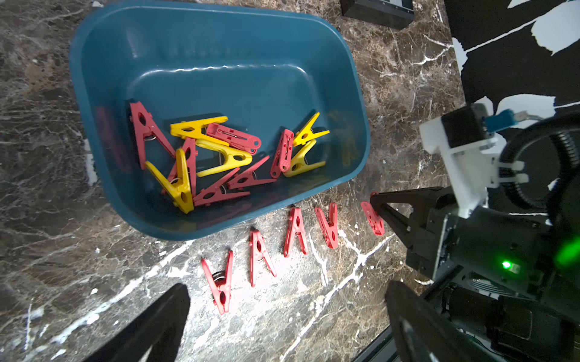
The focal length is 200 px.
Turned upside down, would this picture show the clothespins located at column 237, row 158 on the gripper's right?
yes

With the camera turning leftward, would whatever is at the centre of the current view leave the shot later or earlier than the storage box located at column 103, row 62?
earlier

